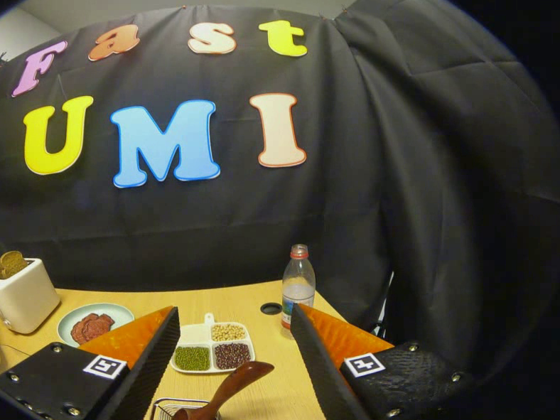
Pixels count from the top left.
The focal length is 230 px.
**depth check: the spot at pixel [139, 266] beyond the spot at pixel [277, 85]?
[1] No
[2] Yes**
1

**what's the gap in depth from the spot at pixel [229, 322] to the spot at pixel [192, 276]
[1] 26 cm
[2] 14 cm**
1

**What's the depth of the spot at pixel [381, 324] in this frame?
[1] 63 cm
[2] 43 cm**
1

